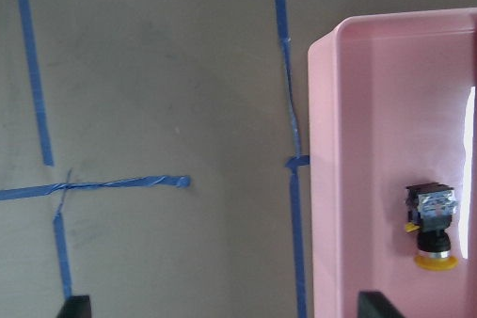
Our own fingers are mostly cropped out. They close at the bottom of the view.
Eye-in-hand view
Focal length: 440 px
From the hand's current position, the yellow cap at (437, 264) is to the right.
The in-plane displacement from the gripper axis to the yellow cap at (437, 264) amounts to 21.8 centimeters to the right and 7.9 centimeters down.
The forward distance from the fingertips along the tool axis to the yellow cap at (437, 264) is 24.4 centimeters.
